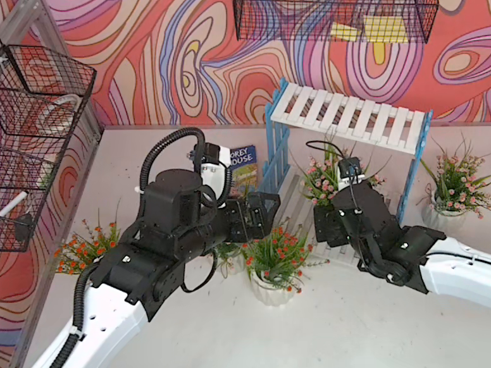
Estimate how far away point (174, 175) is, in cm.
57.6
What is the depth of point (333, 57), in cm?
111.8
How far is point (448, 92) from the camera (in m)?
1.198
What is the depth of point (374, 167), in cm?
82.6
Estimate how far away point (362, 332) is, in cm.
88.7
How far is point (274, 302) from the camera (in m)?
0.897
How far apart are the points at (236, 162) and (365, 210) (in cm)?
54.2
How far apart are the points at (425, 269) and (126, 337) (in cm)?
36.0
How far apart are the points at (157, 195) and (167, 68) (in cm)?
67.5
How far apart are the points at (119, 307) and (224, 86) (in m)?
0.776
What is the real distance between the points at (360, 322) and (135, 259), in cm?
51.3
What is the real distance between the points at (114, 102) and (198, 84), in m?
0.231
